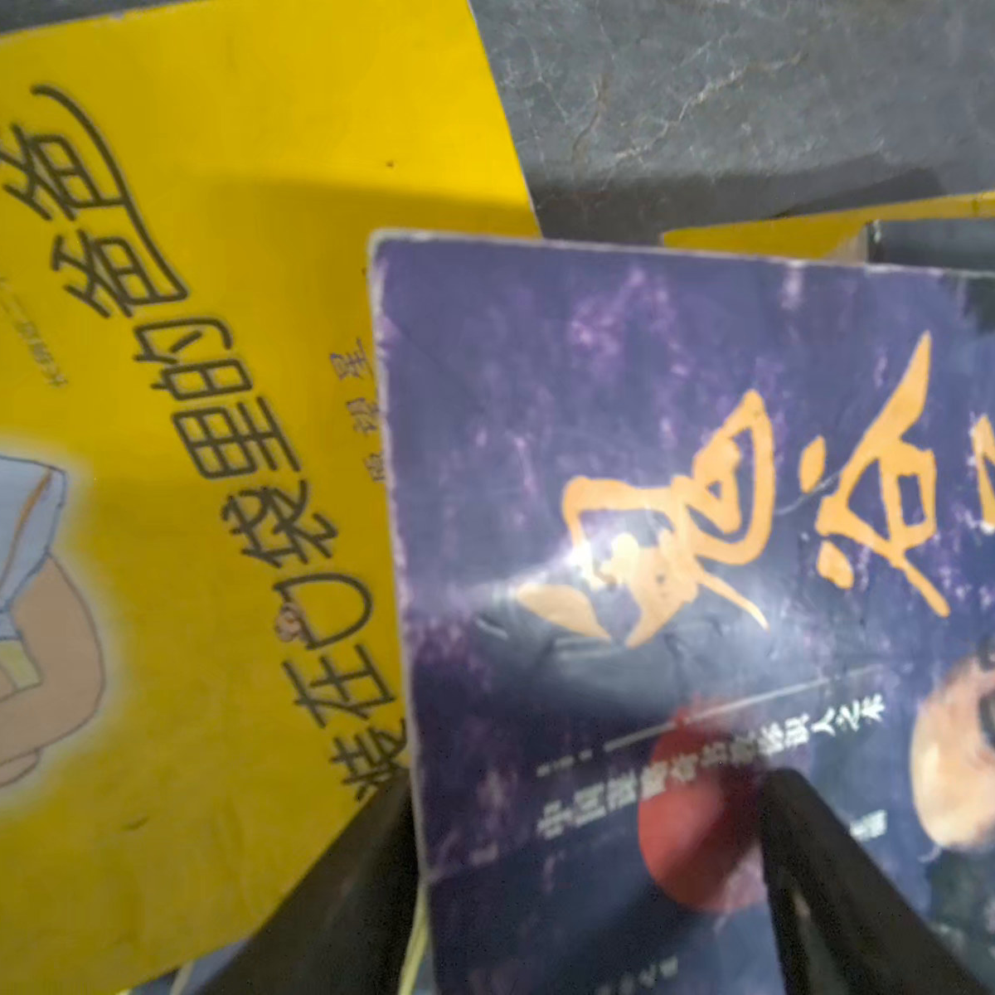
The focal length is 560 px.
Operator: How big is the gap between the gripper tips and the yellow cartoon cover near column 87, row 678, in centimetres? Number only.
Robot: 8.6
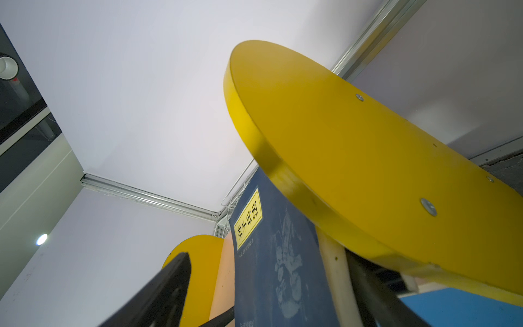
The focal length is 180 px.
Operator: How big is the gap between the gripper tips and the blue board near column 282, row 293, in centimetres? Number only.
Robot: 3.5
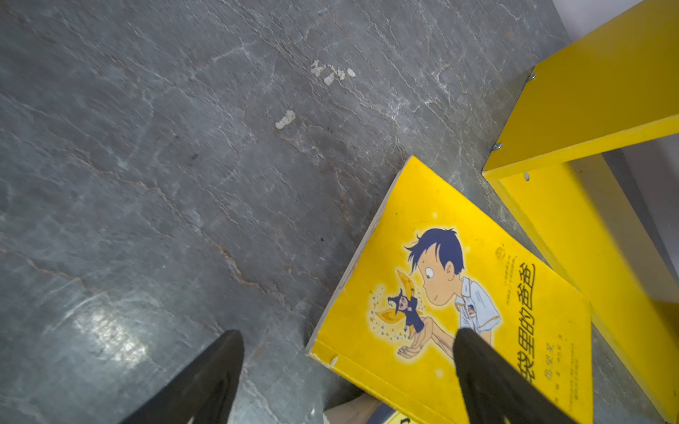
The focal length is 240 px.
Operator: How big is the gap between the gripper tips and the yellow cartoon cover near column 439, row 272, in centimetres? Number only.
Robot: 10.8
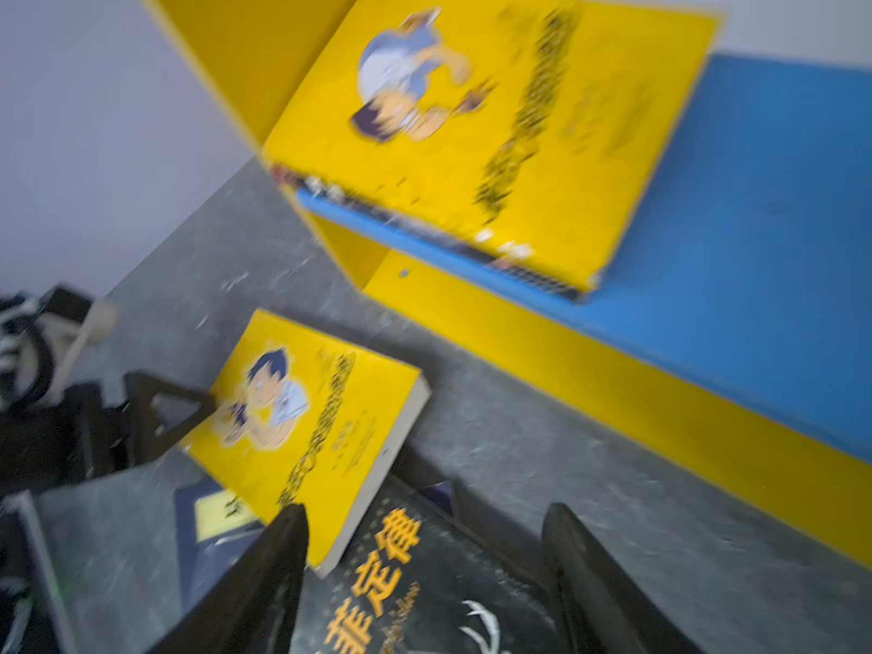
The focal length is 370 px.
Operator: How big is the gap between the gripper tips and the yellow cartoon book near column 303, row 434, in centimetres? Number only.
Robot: 23.8
